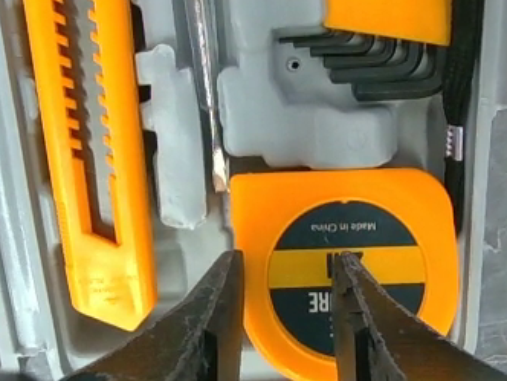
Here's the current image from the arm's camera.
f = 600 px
Query: Which side would I find the tape measure located at <387, 216> on relative to my fingers, left or right? Return JSON.
Result: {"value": "right"}
Query: Let me know the depth of the tape measure located at <387, 216>. Measure in centimeters. Return JSON.
Result: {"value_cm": 15}
